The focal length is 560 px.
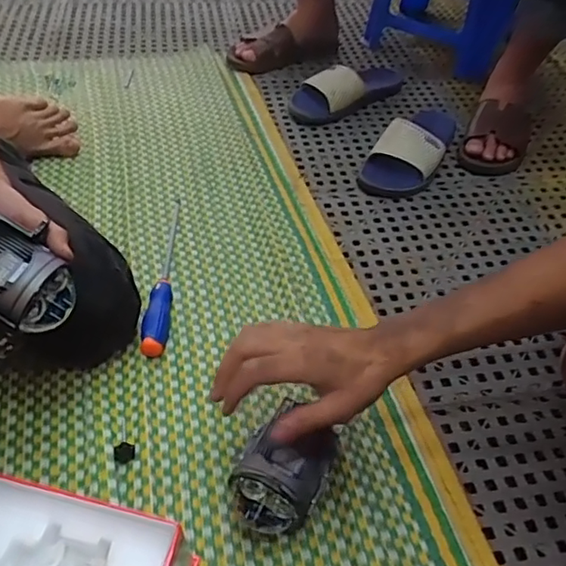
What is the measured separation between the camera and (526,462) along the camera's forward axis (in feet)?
1.92

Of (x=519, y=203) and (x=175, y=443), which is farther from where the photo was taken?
(x=519, y=203)

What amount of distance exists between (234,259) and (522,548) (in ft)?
1.54

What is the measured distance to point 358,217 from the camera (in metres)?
0.84

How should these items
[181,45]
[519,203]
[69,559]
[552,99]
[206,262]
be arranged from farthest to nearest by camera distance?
[181,45]
[552,99]
[519,203]
[206,262]
[69,559]

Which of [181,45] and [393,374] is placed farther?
[181,45]

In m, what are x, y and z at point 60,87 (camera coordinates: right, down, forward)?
(-0.417, -0.366, 1.041)

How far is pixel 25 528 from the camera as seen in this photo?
0.43 m

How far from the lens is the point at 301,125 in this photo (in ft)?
3.22

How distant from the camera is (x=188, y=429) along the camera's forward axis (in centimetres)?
58.8

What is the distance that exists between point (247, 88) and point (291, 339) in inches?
29.79

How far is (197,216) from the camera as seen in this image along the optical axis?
0.82 metres

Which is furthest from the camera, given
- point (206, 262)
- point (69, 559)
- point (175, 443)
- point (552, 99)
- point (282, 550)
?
point (552, 99)

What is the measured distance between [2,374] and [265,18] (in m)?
1.04

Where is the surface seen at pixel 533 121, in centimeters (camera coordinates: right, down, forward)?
(45.7, -29.4, 101.3)

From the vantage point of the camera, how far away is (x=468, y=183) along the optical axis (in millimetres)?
893

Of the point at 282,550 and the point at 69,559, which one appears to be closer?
the point at 69,559

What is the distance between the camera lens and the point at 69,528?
430mm

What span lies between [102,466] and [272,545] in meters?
0.18

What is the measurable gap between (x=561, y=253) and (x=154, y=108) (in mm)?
775

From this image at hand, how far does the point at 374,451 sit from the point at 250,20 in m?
1.10

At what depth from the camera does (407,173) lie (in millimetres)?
864

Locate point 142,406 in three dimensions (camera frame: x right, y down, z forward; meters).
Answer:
(-0.151, 0.133, 0.599)
